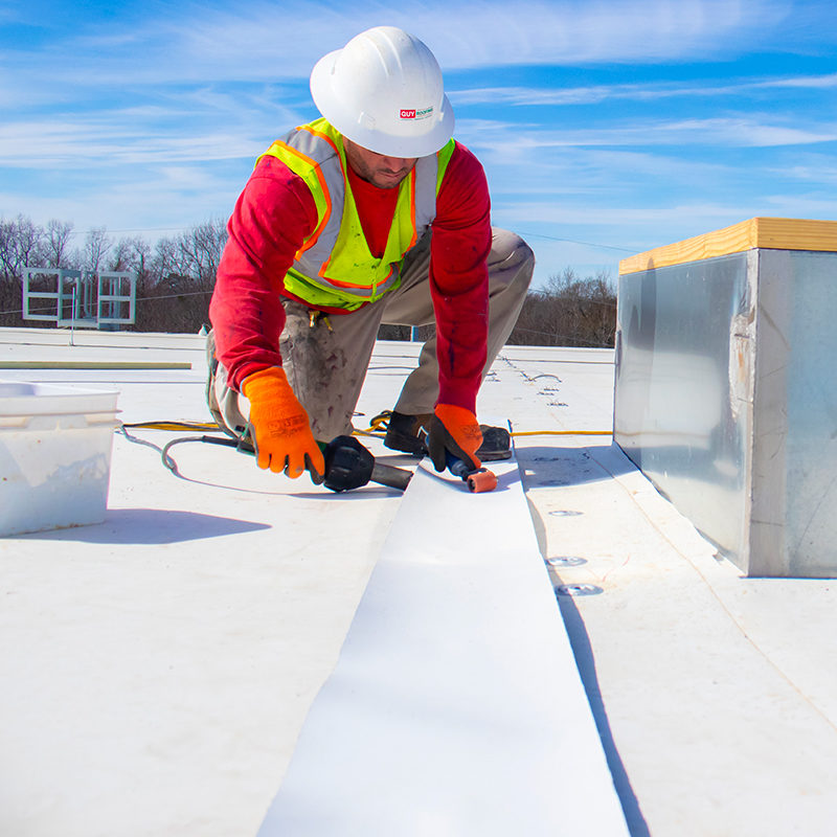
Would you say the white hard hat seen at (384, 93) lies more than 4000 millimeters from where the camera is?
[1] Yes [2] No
[2] No
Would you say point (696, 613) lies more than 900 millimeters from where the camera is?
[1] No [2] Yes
[2] Yes
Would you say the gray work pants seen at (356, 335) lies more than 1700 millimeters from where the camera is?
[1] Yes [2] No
[1] Yes
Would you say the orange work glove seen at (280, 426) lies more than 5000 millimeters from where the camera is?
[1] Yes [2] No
[2] No
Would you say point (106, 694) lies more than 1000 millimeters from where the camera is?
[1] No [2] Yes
[2] Yes
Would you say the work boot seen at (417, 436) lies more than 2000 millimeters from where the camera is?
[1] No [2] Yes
[2] Yes
